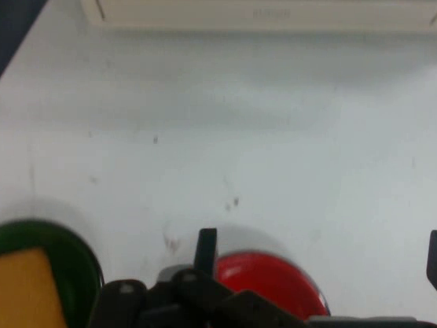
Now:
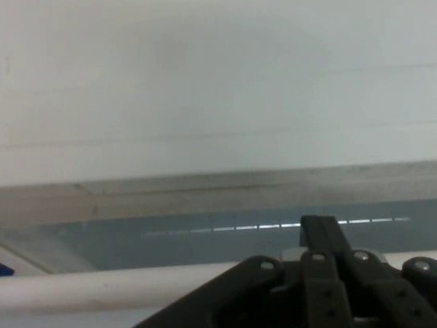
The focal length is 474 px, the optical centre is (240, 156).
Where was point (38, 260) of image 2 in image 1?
out of view
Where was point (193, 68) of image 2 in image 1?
out of view
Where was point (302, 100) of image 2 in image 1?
out of view
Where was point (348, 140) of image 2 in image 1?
out of view
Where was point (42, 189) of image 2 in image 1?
out of view
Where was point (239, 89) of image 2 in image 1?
out of view
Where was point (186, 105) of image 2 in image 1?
out of view
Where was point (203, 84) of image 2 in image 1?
out of view
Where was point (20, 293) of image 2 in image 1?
out of view
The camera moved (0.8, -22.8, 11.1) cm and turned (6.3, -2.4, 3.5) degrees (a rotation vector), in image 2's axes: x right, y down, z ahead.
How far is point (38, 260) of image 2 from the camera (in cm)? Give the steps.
Match in image 1: out of view, so can't triangulate
Depth by eye ≈ 35.6 cm
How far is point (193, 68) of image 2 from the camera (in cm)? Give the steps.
Match in image 1: out of view, so can't triangulate
Depth by eye ≈ 25.2 cm
